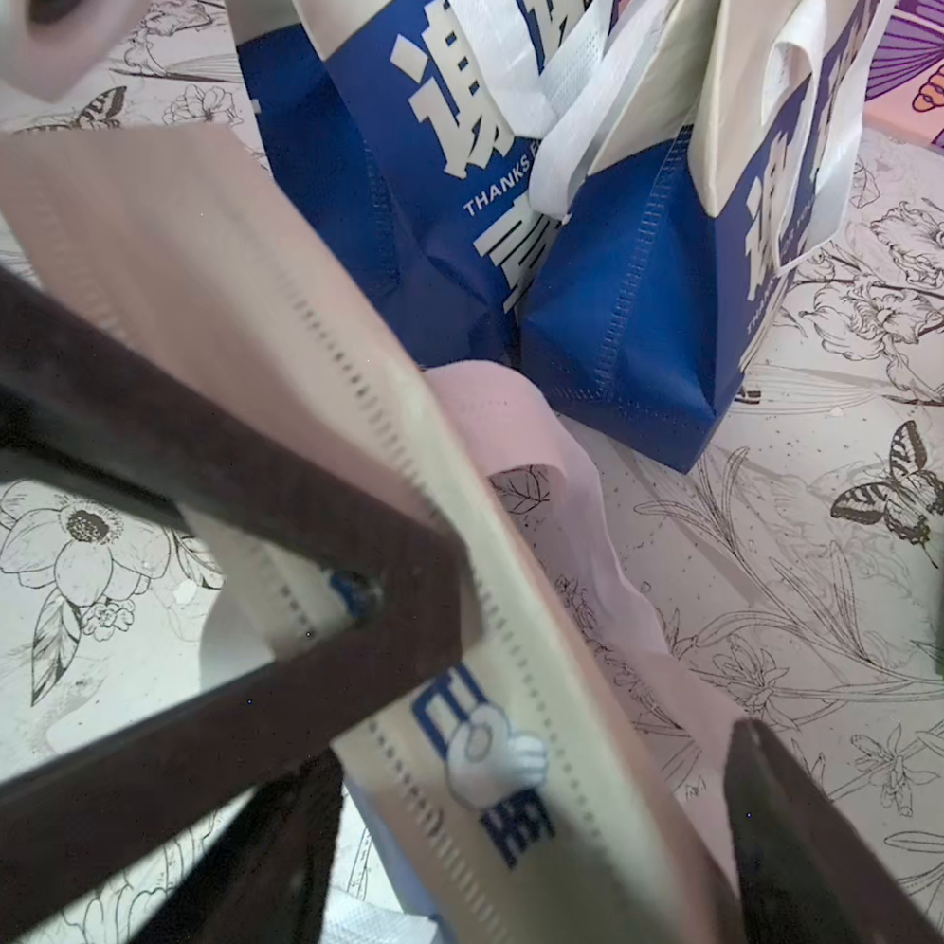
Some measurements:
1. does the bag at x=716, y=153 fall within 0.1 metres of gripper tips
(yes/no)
no
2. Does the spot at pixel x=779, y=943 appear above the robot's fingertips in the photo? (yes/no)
no
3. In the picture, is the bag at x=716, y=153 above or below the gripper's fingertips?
above
